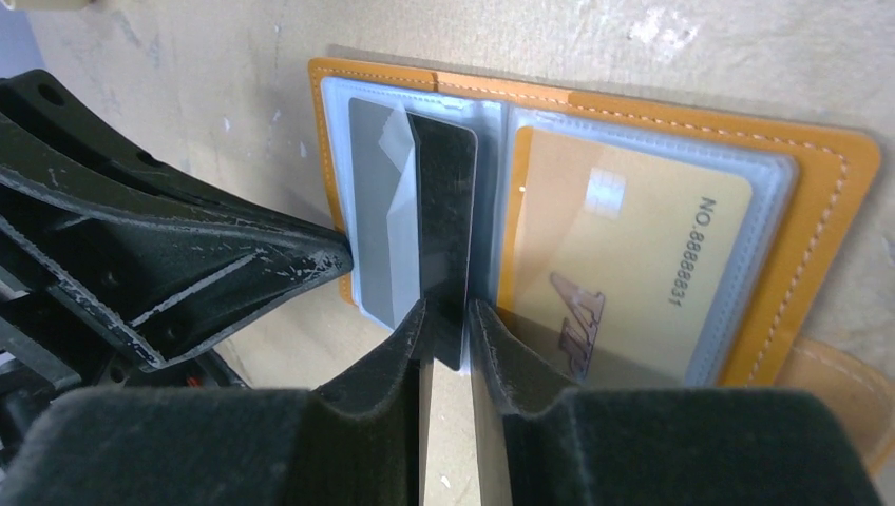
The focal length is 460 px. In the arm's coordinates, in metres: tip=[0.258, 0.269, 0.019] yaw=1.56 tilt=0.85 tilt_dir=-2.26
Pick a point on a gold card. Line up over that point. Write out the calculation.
Gold card: pixel (626, 216)
Spot straight below the gripper: (451, 307)
Error right in the picture ≈ 0.053 m
Error up in the picture ≈ 0.041 m
Picture right, in the arm's axes = (cos(yaw), sin(yaw)) = (cos(1.56), sin(1.56)) = (0.011, 1.000)
Picture up, in the arm's axes = (-sin(yaw), cos(yaw)) = (-1.000, 0.011)
Move = error right · picture right + error up · picture up = 0.053 · (0.011, 1.000) + 0.041 · (-1.000, 0.011) = (-0.040, 0.053) m
New position = tip + move = (0.258, 0.269) + (-0.040, 0.053) = (0.218, 0.322) m
Length of the move = √((-0.040)² + 0.053²) = 0.066 m
Lined up to begin with (within 0.02 m)? 0.066 ≥ 0.02, so no
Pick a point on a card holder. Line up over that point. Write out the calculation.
Card holder: pixel (806, 166)
Spot straight below the gripper: (451, 307)
Error right in the picture ≈ 0.081 m
Error up in the picture ≈ 0.056 m
Picture right, in the arm's axes = (cos(yaw), sin(yaw)) = (cos(1.56), sin(1.56)) = (0.011, 1.000)
Picture up, in the arm's axes = (-sin(yaw), cos(yaw)) = (-1.000, 0.011)
Move = error right · picture right + error up · picture up = 0.081 · (0.011, 1.000) + 0.056 · (-1.000, 0.011) = (-0.055, 0.082) m
New position = tip + move = (0.258, 0.269) + (-0.055, 0.082) = (0.203, 0.351) m
Length of the move = √((-0.055)² + 0.082²) = 0.099 m
Lined up to begin with (within 0.02 m)? 0.099 ≥ 0.02, so no
